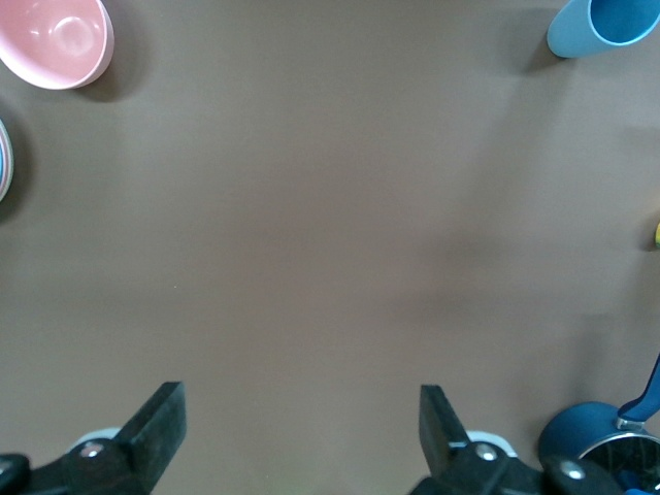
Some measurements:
Prompt: If you measured straight from the spot at pixel (31, 244) to the spot at pixel (349, 132) with a ruler, what would you get? (in centimeters) Leave out the unit.
Response: 47.9

Prompt: does the camera sit more than 5 cm from the spot at pixel (489, 465)
Response: Yes

Prompt: Give an estimate of the distance between the spot at pixel (460, 20) and the spot at pixel (489, 465). (in centimeters) Leave out the unit.
Response: 54.6

Prompt: How far off is the spot at pixel (572, 170) from whoever took this picture? (in centimeters) Leave out the unit.
Response: 54.5

Prompt: What's farther from the viewpoint: the spot at pixel (536, 273) or the spot at pixel (460, 20)?
Response: spot at pixel (536, 273)

Prompt: what's the real distance the spot at pixel (574, 229) to the spot at pixel (536, 273)
(in centimeters) Leave out the unit.
Response: 8.1

Prompt: Less than 70 cm from the camera: is that where the spot at pixel (574, 229) is?
Response: Yes

Prompt: Give me the range from the camera to the spot at pixel (349, 132). (in centimeters) Leave out the unit.
Response: 53.1

